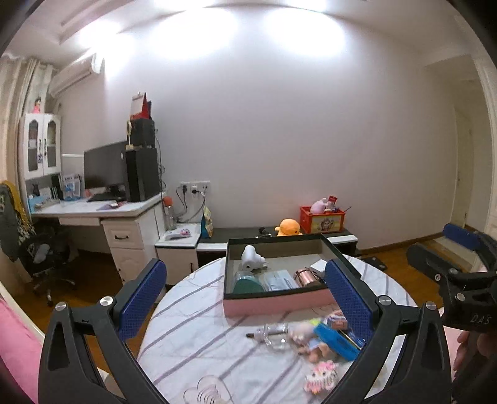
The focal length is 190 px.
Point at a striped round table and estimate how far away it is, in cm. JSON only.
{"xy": [193, 335], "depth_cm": 26.4}
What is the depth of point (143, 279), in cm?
8.0
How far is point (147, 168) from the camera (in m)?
1.211
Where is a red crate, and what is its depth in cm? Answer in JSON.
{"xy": [322, 219], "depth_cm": 134.9}
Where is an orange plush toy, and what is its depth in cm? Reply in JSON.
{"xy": [288, 227], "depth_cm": 128.0}
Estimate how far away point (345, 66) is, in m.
1.231
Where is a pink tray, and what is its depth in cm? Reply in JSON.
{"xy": [276, 301], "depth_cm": 31.2}
